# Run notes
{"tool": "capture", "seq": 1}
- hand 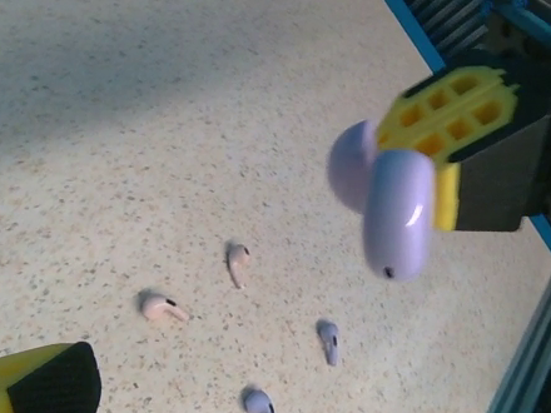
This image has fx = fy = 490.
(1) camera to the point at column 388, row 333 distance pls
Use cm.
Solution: 43.7 cm
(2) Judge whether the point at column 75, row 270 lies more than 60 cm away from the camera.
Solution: No
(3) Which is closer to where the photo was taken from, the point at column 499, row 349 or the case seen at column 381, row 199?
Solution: The case seen at column 381, row 199
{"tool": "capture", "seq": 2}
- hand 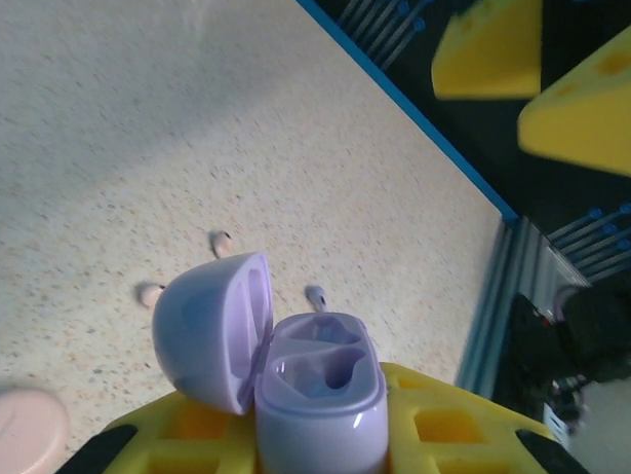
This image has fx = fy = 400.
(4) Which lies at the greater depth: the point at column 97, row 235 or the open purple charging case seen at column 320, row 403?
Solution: The point at column 97, row 235
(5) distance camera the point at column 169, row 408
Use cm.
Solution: 6.7 cm
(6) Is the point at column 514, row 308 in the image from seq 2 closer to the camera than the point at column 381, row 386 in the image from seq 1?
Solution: No
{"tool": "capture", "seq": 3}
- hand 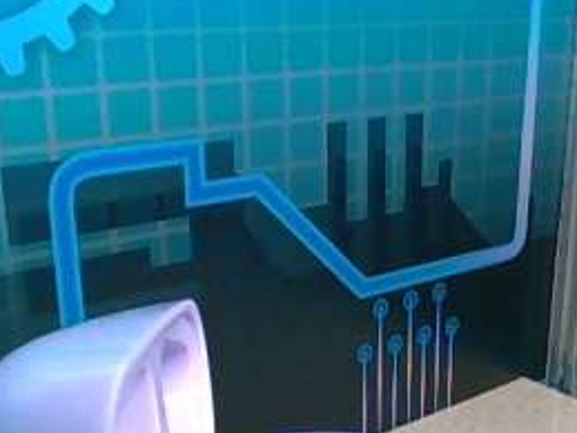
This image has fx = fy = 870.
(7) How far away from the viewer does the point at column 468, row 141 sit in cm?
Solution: 80.3 cm
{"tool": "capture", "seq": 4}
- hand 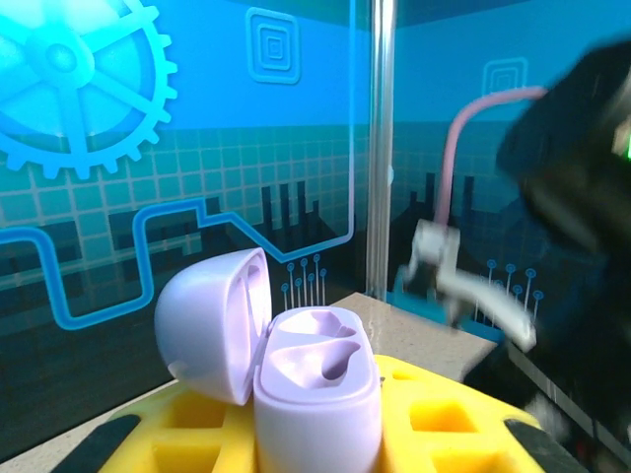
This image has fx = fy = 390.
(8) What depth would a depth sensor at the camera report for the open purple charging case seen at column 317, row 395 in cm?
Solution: 5.4 cm
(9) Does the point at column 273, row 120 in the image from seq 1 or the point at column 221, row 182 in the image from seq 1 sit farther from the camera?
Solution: The point at column 273, row 120 in the image from seq 1
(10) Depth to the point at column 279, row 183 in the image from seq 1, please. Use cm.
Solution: 43.6 cm
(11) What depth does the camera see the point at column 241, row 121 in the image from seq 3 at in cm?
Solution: 65.5 cm
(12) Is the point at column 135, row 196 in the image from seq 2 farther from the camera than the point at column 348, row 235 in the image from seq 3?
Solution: No
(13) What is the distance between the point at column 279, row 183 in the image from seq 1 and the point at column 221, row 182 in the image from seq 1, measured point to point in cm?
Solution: 5.9 cm
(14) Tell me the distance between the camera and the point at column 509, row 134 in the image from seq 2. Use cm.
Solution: 66.5 cm
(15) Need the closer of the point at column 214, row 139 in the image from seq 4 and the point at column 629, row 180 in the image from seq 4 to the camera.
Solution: The point at column 629, row 180 in the image from seq 4
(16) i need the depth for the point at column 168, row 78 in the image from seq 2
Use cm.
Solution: 40.8 cm
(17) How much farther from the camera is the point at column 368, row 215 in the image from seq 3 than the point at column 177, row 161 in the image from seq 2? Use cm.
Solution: 38.5 cm
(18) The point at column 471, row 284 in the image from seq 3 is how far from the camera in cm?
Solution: 84.1 cm
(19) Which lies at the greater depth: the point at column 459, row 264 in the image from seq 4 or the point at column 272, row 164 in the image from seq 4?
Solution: The point at column 459, row 264 in the image from seq 4
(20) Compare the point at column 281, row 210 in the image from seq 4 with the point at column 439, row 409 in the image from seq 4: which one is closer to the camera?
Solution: The point at column 439, row 409 in the image from seq 4
